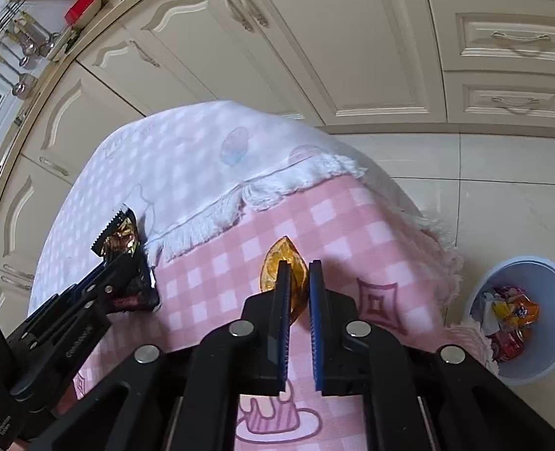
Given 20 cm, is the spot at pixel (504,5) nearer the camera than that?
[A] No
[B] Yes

A

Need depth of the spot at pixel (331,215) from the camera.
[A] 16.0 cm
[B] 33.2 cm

A

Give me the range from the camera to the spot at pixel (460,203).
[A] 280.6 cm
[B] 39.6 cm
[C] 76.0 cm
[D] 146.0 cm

C

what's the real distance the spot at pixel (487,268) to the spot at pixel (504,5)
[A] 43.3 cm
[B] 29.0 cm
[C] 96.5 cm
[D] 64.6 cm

D

